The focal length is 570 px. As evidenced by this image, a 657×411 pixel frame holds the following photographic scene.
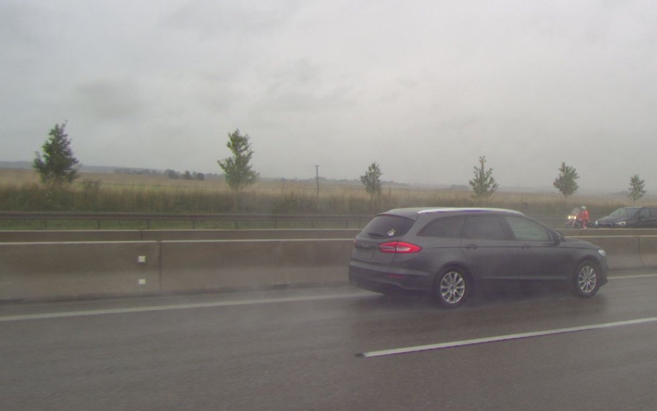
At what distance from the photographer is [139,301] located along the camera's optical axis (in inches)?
330

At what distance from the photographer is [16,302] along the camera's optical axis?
8.71 metres

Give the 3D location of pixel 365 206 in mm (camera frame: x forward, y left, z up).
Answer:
(35021, -2312, -70)

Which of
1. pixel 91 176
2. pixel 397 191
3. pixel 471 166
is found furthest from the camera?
pixel 471 166

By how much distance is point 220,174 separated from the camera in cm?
3658

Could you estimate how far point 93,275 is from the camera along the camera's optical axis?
9.26m

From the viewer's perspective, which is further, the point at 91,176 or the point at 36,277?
the point at 91,176

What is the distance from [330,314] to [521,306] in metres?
2.89

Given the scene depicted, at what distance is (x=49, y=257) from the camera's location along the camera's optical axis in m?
9.12

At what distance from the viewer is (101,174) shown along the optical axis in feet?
100

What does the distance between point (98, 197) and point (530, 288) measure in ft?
79.3

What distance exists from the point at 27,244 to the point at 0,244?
33 centimetres

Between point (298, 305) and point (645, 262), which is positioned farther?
point (645, 262)

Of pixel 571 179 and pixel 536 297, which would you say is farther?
pixel 571 179

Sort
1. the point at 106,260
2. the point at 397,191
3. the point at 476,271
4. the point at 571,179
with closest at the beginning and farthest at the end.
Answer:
the point at 476,271, the point at 106,260, the point at 397,191, the point at 571,179

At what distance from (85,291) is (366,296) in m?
4.39

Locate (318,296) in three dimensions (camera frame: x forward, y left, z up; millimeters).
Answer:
(7431, 119, -1114)

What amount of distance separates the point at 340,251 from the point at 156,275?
365 cm

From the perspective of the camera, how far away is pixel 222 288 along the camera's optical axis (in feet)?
23.6

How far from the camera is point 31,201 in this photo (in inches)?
1100

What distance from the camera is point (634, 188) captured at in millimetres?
52869

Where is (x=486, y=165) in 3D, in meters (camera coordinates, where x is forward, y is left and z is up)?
(45.00, -12.76, 3.14)

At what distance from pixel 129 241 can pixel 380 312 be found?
14.2 ft
